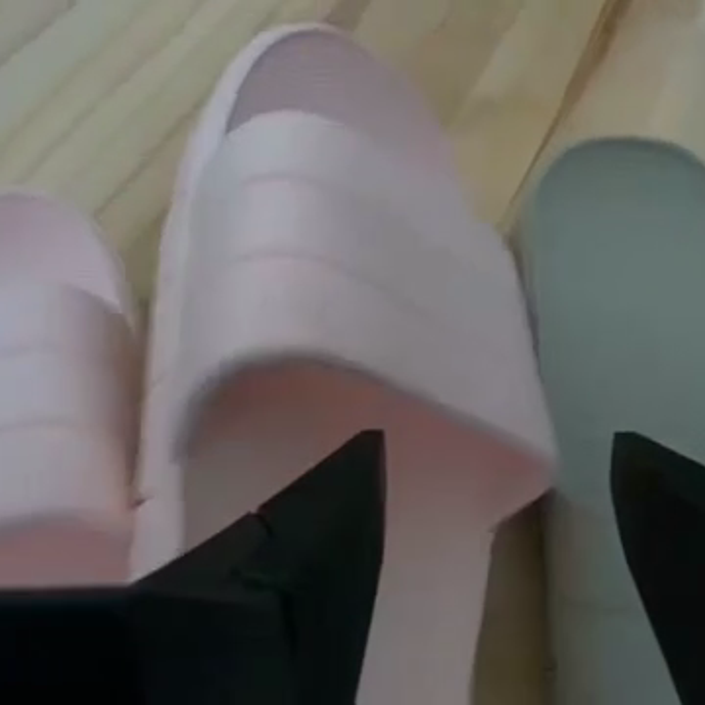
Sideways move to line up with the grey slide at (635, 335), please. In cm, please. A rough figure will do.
The lateral move that lines the hand up with the grey slide at (635, 335) is 5 cm right.
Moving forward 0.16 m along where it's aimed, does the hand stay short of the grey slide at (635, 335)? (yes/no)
No
